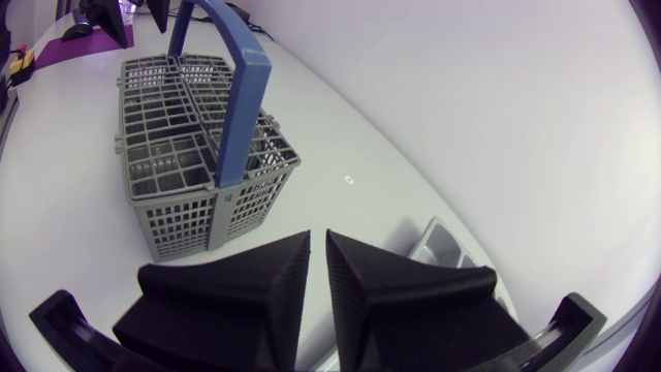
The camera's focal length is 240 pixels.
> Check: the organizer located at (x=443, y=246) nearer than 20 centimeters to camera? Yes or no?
no
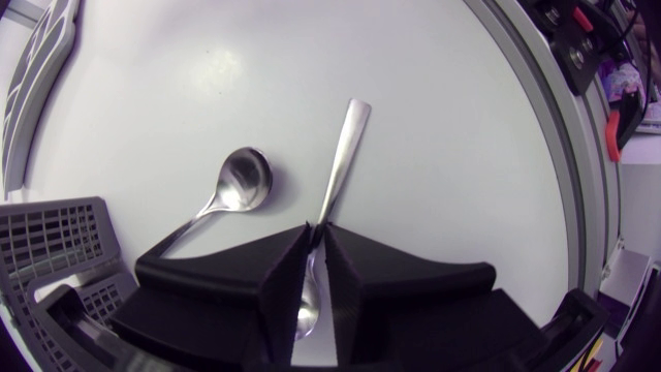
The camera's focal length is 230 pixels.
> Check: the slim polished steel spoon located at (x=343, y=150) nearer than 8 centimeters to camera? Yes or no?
no
